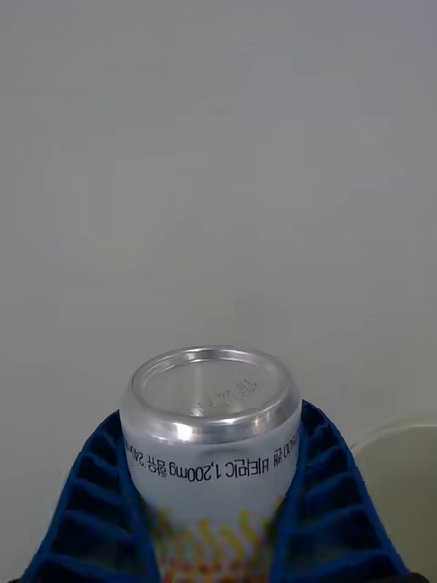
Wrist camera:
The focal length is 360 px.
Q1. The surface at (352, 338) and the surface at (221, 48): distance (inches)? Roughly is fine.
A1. 9 inches

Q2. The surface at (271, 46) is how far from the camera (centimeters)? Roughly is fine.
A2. 25 centimeters

